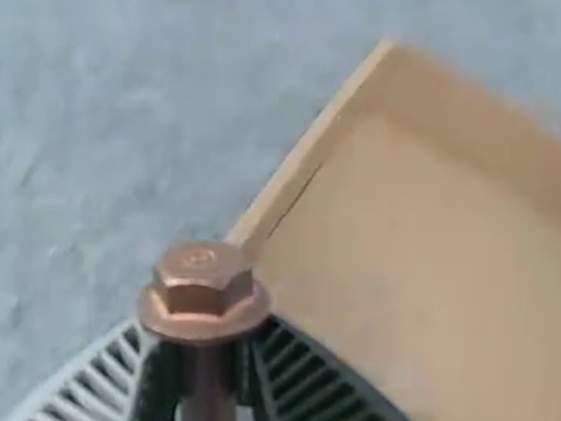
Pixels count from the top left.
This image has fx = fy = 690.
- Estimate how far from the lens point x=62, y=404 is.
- That's 9.6 cm.
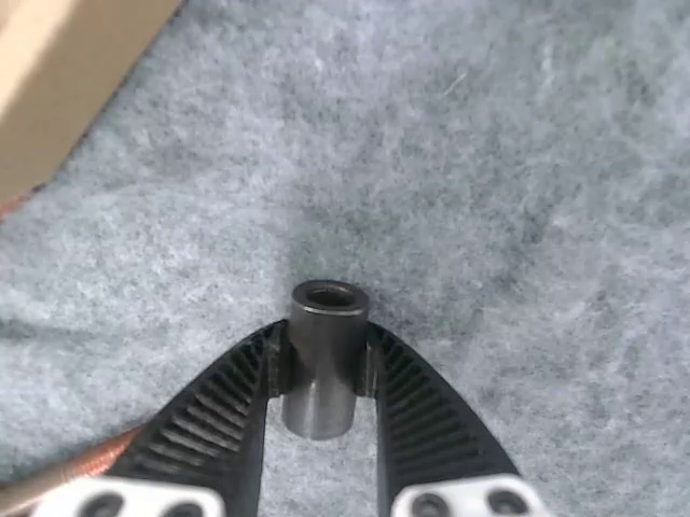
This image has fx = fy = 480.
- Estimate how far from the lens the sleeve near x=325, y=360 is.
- That's 10.8 cm.
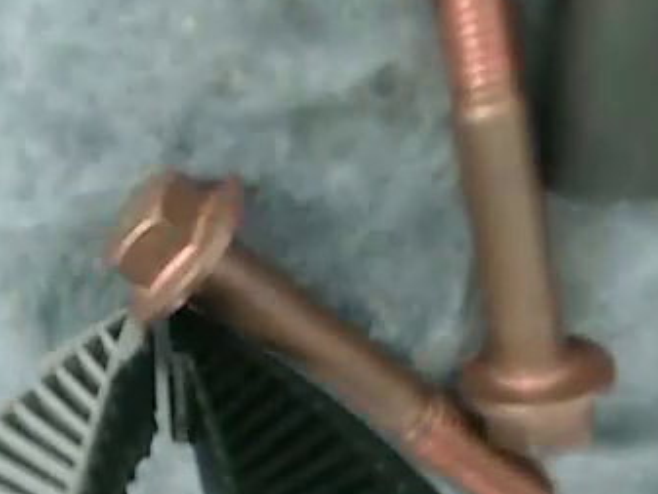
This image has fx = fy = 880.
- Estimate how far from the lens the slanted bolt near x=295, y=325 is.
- That's 11.5 cm.
